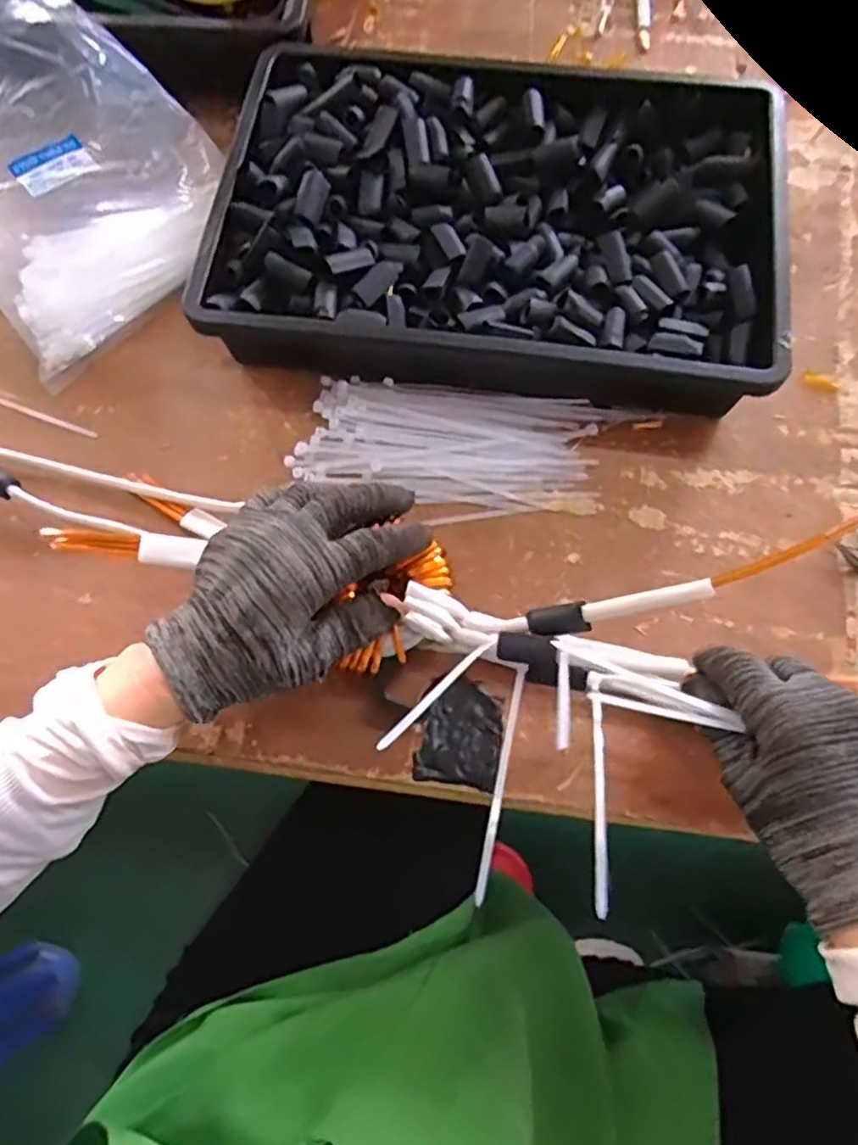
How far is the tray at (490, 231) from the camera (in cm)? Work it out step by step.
Endpoints: (210, 208), (789, 257)
Actual span ≈ 40.4 cm
Apparent span = √((789 - 210)² + (257 - 208)²) = 581 px
Focal length ≈ 670 px
Distance from the camera = focal length · actual span / apparent span = 670 · 40.4 / 581 = 46.6 cm
